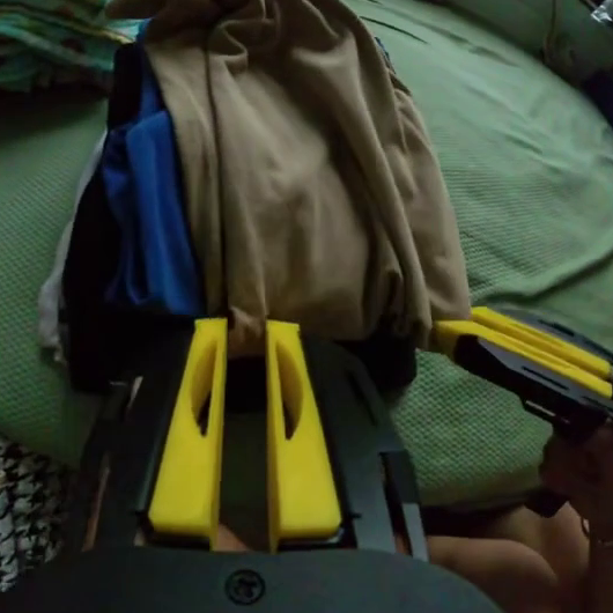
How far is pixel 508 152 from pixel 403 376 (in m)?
0.564

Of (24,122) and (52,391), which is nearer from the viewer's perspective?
(52,391)

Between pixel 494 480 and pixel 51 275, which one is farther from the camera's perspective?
pixel 494 480

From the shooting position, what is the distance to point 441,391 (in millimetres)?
363

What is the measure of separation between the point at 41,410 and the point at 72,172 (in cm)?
28.8

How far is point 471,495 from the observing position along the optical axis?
366 millimetres

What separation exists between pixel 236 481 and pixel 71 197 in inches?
14.98

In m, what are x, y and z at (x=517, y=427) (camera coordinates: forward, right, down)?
(0.378, 0.293, 0.152)

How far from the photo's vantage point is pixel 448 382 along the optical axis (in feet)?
1.205

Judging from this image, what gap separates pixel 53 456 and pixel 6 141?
0.445m

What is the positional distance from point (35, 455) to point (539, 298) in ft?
2.390

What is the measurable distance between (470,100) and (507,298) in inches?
19.48

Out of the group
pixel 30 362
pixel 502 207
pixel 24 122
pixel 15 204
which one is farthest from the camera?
pixel 502 207

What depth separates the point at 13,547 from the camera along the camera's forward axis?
19.4cm

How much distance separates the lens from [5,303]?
24.7cm

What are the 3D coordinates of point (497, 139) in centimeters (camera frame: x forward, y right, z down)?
(58.0, 40.6, -34.8)

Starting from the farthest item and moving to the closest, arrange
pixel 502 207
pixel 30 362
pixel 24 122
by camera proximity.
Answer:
pixel 502 207, pixel 24 122, pixel 30 362

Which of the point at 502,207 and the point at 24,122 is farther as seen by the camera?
the point at 502,207

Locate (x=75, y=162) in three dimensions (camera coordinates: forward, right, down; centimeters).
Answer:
(32.6, -28.2, -19.4)

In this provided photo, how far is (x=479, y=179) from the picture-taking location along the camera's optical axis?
497 millimetres

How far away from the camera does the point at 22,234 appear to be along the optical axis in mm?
276

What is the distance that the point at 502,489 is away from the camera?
0.372 metres

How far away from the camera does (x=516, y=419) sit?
1.251 feet
